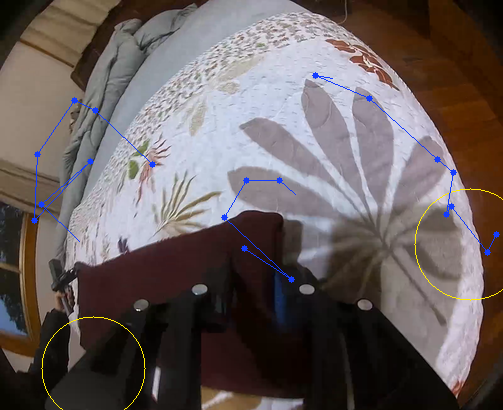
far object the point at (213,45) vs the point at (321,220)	point at (213,45)
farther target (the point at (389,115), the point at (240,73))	point at (240,73)
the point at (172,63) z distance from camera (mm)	378
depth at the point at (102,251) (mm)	305
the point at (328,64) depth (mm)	113
